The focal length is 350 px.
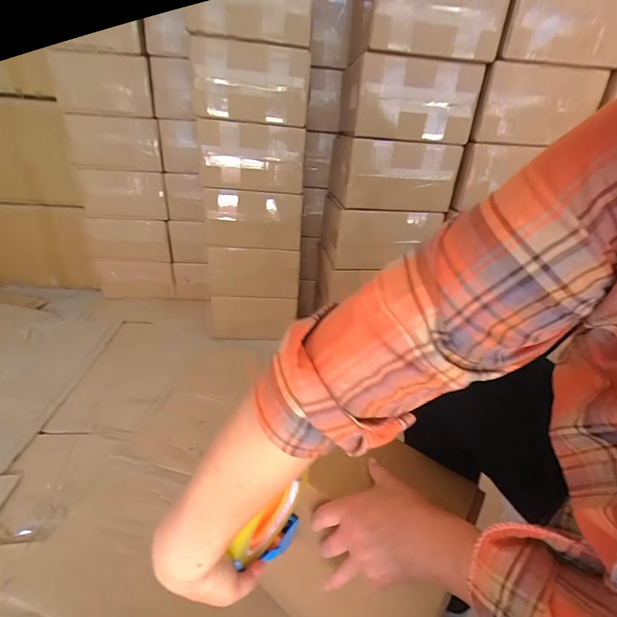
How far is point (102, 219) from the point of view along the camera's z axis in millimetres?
1168

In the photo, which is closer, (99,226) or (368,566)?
(368,566)

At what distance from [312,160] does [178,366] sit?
713 mm

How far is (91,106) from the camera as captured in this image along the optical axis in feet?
3.680

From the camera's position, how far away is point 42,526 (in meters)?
0.598

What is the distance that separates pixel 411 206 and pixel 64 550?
94.4cm

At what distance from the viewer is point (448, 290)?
0.184 meters

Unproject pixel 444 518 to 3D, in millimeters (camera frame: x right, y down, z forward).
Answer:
(122, 188, 316)

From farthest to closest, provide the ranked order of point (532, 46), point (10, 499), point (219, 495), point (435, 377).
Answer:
point (532, 46) → point (10, 499) → point (219, 495) → point (435, 377)

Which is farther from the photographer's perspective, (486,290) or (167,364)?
(167,364)

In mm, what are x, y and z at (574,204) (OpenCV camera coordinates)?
(116, -45, 153)

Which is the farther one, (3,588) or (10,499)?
(10,499)

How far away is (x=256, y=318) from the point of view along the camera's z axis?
1099 millimetres

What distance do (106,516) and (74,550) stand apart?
0.060 metres

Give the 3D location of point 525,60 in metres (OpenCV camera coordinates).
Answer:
(0.481, -0.549, 0.780)

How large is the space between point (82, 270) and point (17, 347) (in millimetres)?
378

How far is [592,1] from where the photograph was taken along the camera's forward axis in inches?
29.09

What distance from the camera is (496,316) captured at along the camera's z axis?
0.181 meters

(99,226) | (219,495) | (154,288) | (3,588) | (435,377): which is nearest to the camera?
(435,377)

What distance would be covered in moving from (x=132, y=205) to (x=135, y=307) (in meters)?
0.361

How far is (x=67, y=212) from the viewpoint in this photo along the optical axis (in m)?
1.142

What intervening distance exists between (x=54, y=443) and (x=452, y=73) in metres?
1.164

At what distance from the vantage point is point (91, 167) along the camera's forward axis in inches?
44.46
